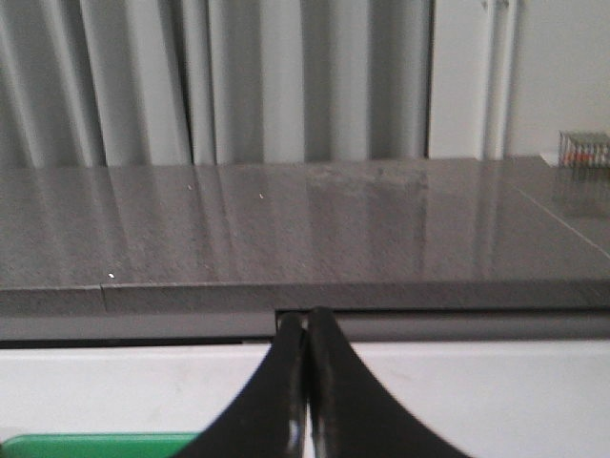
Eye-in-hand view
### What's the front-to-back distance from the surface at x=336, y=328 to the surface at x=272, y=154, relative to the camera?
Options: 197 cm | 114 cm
114 cm

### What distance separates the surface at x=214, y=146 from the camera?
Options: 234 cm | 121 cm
121 cm

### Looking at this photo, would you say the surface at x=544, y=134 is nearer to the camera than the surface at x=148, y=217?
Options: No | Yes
No

